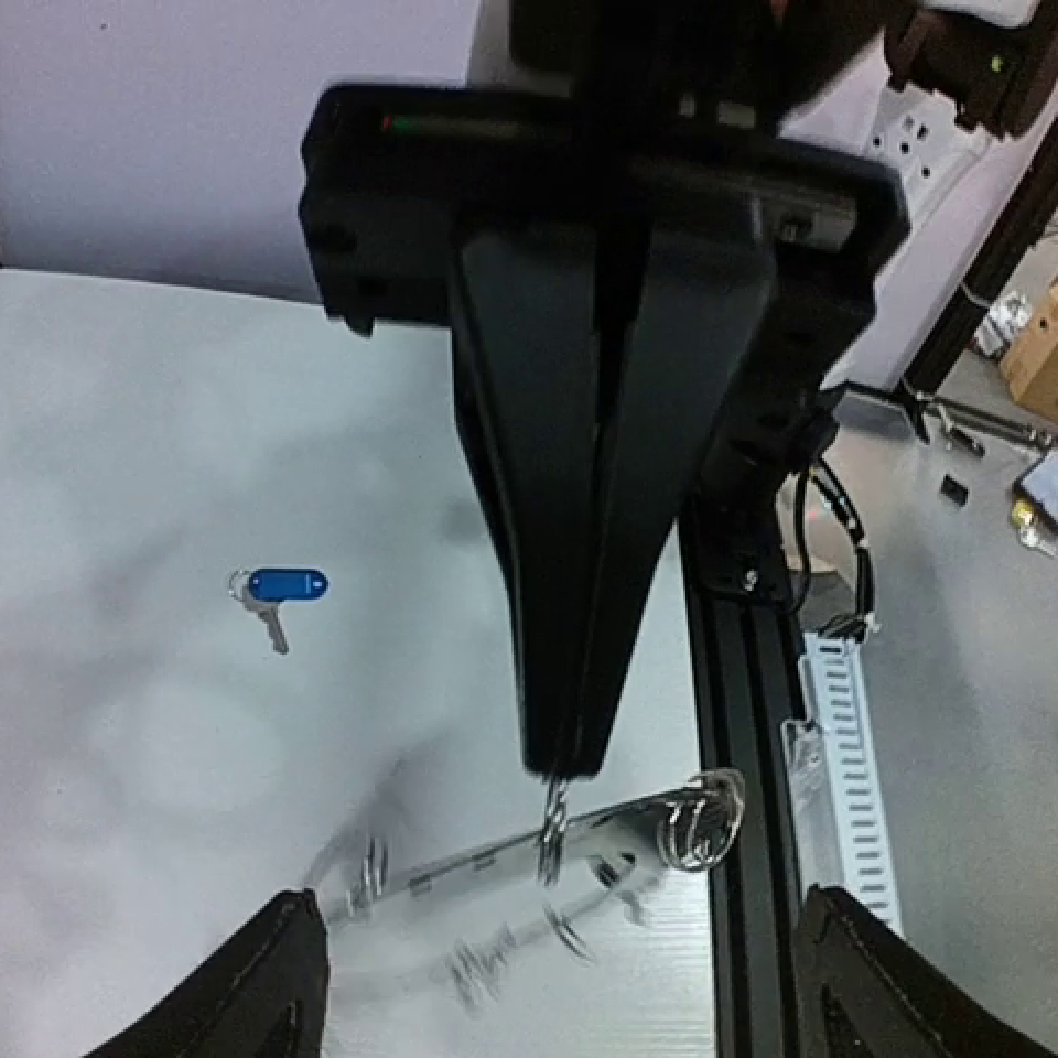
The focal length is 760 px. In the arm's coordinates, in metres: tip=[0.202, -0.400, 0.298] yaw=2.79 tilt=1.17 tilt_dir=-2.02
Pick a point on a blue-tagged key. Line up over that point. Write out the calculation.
Blue-tagged key: pixel (270, 585)
Going straight down, the gripper lands at: (421, 1048)
Offset right in the image ~ -0.112 m
Offset up in the image ~ 0.254 m
Image right, in the arm's axes = (cos(yaw), sin(yaw)) = (cos(2.79), sin(2.79)) = (-0.939, 0.344)
Image up, in the arm's axes = (-sin(yaw), cos(yaw)) = (-0.344, -0.939)
Move = offset right * image right + offset up * image up = -0.112 * (-0.939, 0.344) + 0.254 * (-0.344, -0.939) = (0.018, -0.277) m
Goal = tip + move = (0.202, -0.400) + (0.018, -0.277) = (0.220, -0.677) m
Length of the move = sqrt(0.018**2 + (-0.277)**2) = 0.278 m
Lined up before the move (within 0.02 m)? 0.278 >= 0.02, so no
